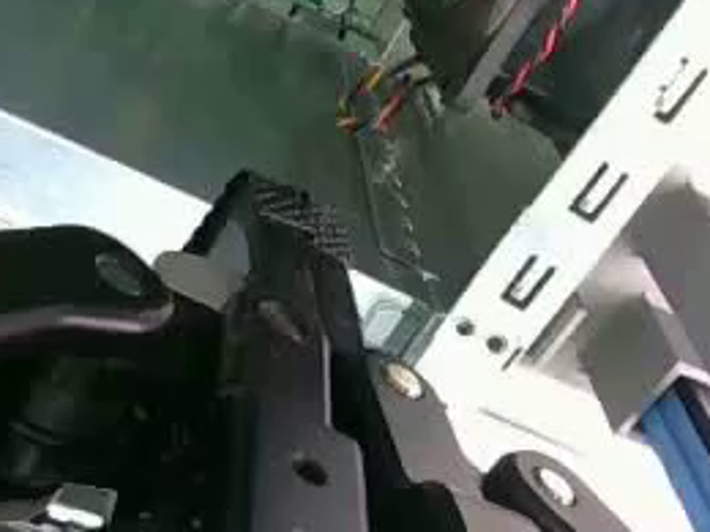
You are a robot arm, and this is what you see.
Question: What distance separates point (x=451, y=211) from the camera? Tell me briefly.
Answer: The depth is 0.27 m.

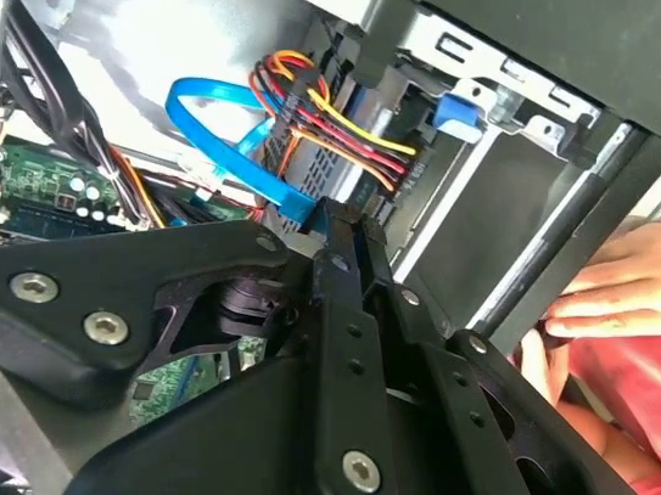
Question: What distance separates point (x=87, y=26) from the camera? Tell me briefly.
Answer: The depth is 0.26 m.

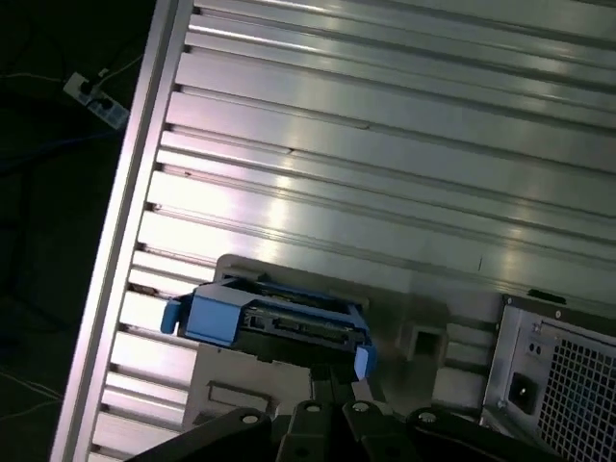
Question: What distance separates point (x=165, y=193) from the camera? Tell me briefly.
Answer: The depth is 0.37 m.

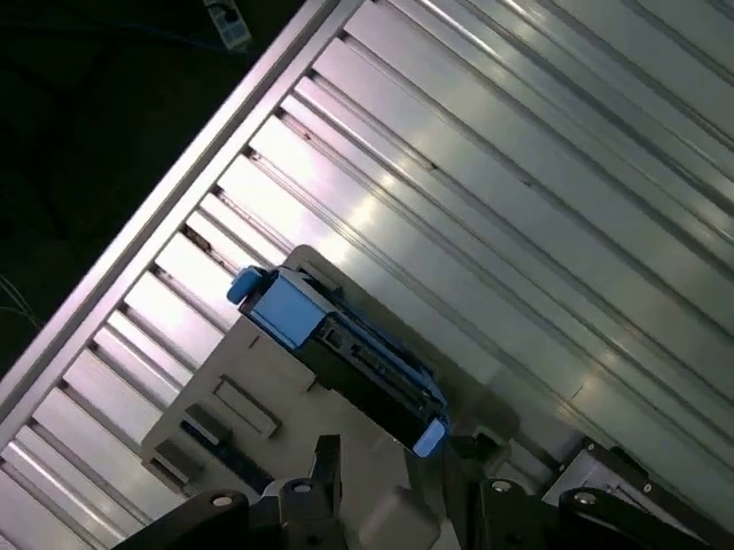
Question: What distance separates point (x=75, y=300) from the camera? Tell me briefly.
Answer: The depth is 0.36 m.

